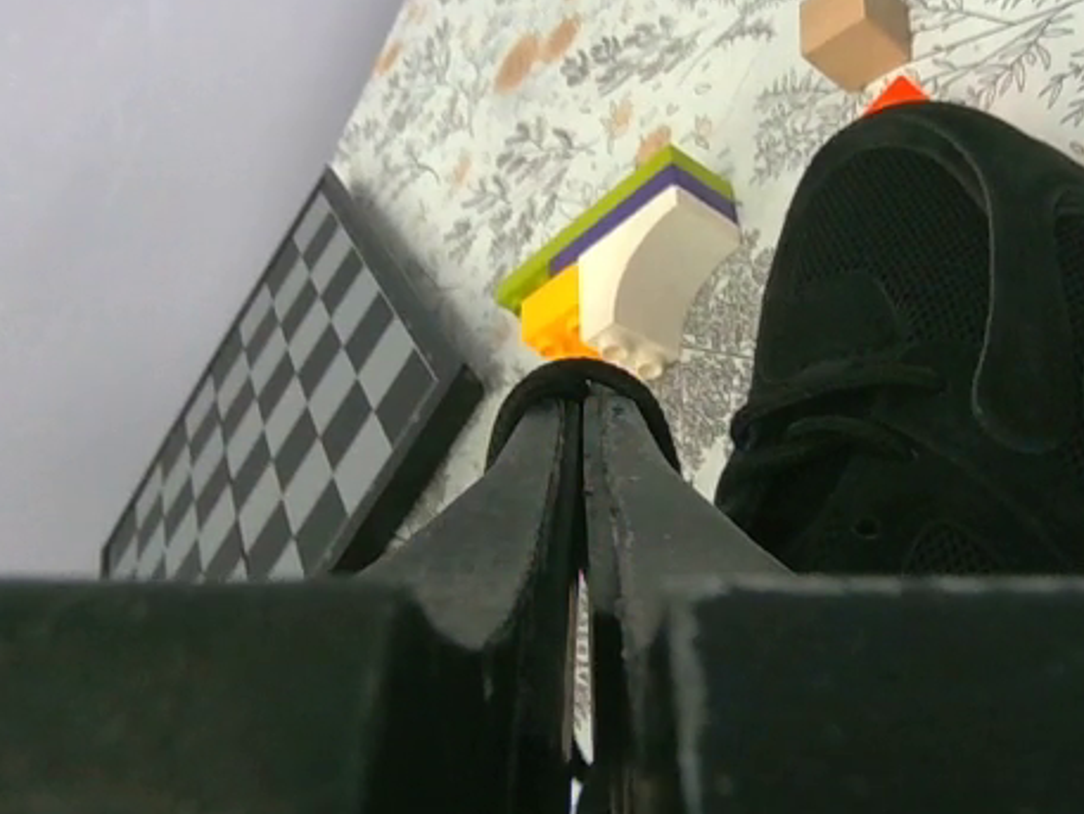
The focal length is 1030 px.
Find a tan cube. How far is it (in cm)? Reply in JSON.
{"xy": [855, 10], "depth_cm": 31.7}
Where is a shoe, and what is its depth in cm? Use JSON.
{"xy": [1028, 414], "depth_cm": 17.2}
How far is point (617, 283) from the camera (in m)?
0.34
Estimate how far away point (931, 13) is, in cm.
32.7
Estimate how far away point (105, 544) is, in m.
0.71
